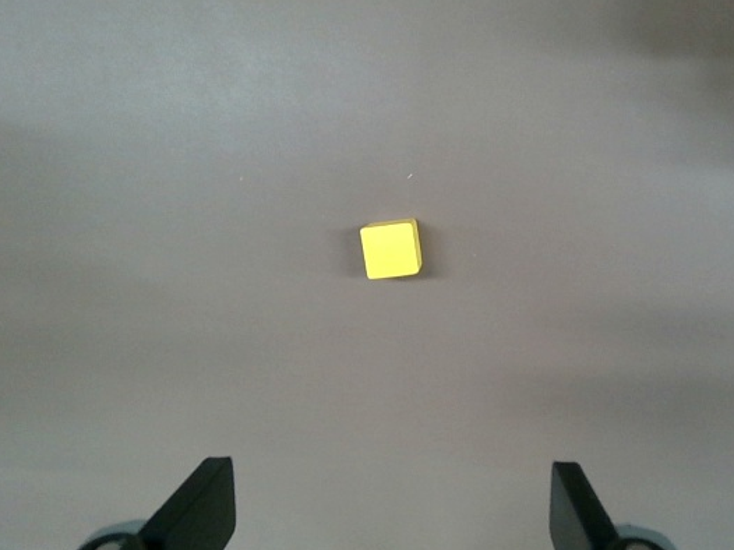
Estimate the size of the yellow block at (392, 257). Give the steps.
Actual size: about 5.5 cm
Opposite edges: (388, 220), (395, 279)
Apparent size = sqrt((395 - 388)^2 + (279 - 220)^2) = 59 px
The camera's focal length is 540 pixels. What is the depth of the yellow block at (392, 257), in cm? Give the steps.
Depth = focal length * actual size / apparent size = 540 * 5.5 / 59 = 50.3 cm
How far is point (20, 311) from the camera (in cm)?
59.1
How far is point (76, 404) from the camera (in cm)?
61.2
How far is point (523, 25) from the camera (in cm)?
50.8
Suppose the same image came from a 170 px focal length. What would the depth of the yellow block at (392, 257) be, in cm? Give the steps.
Depth = focal length * actual size / apparent size = 170 * 5.5 / 59 = 15.8 cm
